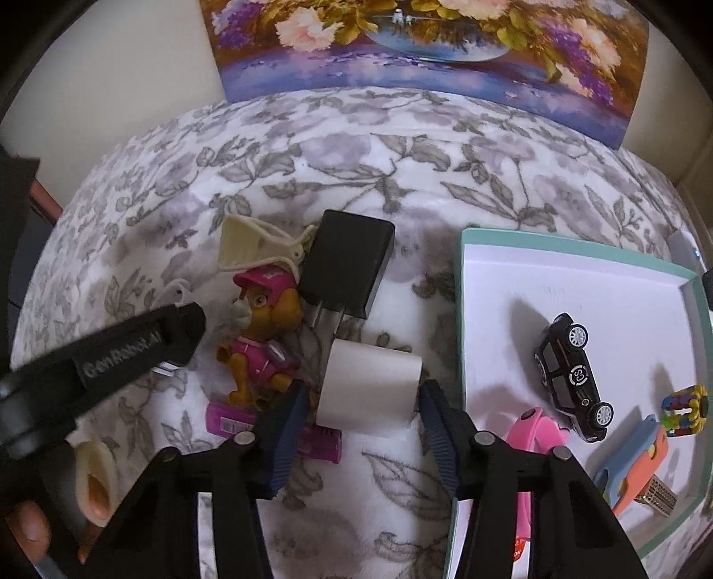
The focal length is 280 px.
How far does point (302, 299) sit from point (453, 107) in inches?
10.62

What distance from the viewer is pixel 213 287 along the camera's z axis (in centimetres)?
17.3

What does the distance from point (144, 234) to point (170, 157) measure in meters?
0.151

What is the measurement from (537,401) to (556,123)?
0.346m

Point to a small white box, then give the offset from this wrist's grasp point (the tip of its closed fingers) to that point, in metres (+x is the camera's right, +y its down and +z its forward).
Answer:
(374,369), offset (0.005, -0.012, -0.011)

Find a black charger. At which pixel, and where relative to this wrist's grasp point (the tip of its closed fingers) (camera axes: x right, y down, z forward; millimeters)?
(347, 271), offset (-8, -58, 8)

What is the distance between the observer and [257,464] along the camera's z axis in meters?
0.066

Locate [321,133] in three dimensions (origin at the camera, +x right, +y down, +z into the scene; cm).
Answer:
(-3.8, -17.4, 22.2)

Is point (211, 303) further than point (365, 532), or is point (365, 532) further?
point (211, 303)

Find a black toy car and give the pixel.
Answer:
(575, 378)

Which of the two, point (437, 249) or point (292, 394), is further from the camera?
point (437, 249)

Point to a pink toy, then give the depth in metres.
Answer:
(539,427), 0.103 metres

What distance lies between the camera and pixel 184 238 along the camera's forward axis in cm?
19.5

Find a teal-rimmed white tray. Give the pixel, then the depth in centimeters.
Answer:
(579, 262), 14.2 centimeters

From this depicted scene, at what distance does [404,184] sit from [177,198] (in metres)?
0.205

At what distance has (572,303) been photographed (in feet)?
0.462

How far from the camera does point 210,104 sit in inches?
12.23

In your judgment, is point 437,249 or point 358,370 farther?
point 437,249

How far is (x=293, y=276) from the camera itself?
0.142 m

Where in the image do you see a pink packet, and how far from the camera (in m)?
(227, 421), 0.129 m

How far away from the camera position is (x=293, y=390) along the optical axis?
0.103m

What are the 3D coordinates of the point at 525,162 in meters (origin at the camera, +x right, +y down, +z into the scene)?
(0.149, -0.137, 0.188)

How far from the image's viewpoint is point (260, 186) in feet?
0.654
